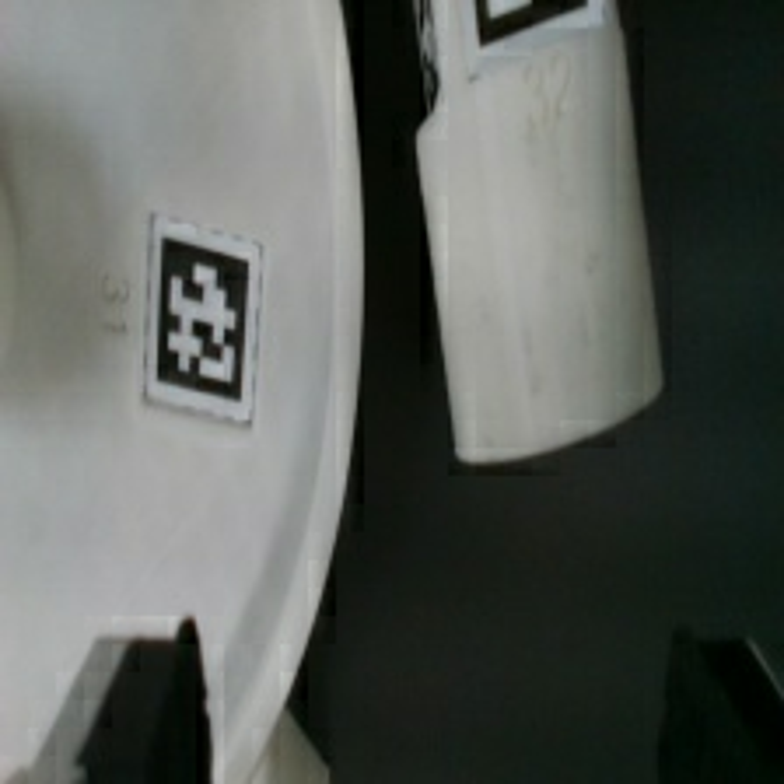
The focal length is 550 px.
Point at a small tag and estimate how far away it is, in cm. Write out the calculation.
Position in the image: (204, 288)
Opposite edges: (147, 317), (255, 322)
Apparent size = sqrt((255 - 147)^2 + (322 - 317)^2) = 108 px
Physical size ≈ 2.5 cm
Distance from the camera = focal length * physical size / apparent size = 550 * 2.5 / 108 = 12.7 cm
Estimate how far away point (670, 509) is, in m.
0.153
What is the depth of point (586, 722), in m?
0.160
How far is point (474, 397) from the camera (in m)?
0.105
